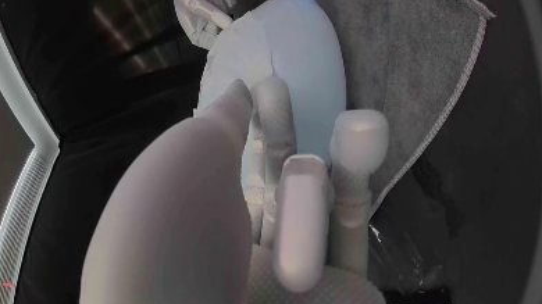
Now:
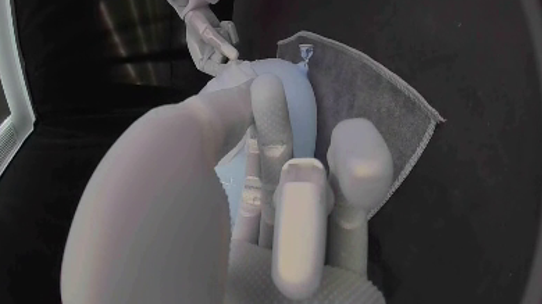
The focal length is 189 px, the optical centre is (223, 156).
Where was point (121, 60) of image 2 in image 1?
[127, 54]
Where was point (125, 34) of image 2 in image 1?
[125, 27]
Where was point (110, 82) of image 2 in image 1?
[122, 79]
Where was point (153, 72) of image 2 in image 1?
[161, 55]
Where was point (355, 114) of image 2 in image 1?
[392, 26]
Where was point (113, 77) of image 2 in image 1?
[123, 73]
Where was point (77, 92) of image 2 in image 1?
[92, 101]
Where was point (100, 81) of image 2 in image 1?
[112, 82]
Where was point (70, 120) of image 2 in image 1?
[91, 129]
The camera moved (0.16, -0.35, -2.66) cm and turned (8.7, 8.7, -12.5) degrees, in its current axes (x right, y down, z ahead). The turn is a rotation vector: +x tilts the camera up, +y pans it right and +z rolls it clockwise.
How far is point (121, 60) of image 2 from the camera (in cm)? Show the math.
In image 1: (127, 54)
Lens distortion: too large to triangulate
Depth by eye ≈ 105.4 cm
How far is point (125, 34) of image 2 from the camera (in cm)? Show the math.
In image 1: (125, 27)
Lens distortion: too large to triangulate
Depth by eye ≈ 96.3 cm
